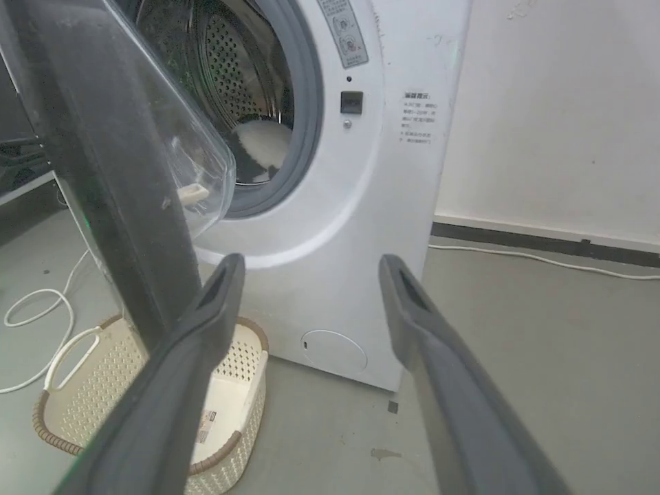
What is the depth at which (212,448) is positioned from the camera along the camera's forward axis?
51.1cm

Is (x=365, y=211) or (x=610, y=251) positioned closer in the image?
(x=365, y=211)

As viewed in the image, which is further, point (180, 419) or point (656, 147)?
point (656, 147)

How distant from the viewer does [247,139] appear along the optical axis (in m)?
0.636

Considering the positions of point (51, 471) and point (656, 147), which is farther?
point (656, 147)

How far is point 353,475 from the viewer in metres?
0.502

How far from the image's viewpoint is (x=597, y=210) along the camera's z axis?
82.5 centimetres

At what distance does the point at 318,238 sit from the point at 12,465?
2.041ft

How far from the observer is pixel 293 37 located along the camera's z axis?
0.323m

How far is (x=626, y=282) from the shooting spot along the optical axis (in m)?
0.832

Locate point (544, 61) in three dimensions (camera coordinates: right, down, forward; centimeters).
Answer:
(43.3, -37.7, 69.5)

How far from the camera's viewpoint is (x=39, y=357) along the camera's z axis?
651 millimetres

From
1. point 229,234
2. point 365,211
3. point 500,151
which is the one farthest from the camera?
point 500,151

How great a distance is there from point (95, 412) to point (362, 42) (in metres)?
0.646

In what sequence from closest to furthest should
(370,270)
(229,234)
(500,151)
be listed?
(370,270), (229,234), (500,151)

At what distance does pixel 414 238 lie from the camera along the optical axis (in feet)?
1.284

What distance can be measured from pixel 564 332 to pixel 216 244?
71.1cm

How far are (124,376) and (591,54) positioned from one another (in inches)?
42.29

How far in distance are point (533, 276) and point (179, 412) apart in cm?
95.6

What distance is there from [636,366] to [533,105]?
1.815ft

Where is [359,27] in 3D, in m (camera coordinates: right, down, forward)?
(0.027, -0.201, 0.304)

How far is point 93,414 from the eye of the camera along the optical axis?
50.1 cm

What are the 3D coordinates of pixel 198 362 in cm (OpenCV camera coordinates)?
(-2.9, 2.6, 7.3)
